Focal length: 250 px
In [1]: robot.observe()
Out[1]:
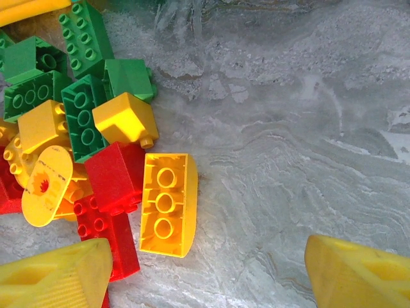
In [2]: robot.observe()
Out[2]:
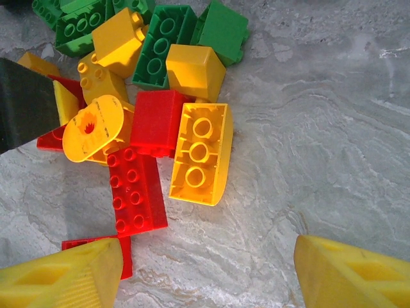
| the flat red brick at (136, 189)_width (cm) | 3.6 |
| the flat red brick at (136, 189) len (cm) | 6.1 |
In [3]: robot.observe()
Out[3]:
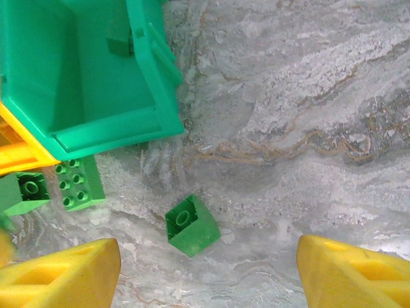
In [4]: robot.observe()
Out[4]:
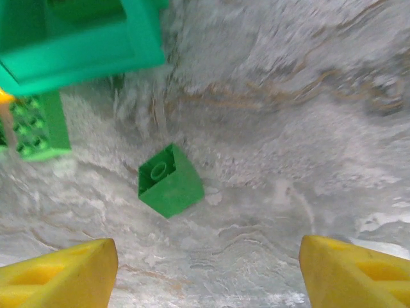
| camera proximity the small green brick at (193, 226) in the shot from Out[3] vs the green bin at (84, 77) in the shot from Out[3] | small green brick |
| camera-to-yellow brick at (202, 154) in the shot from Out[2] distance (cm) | 16.4 |
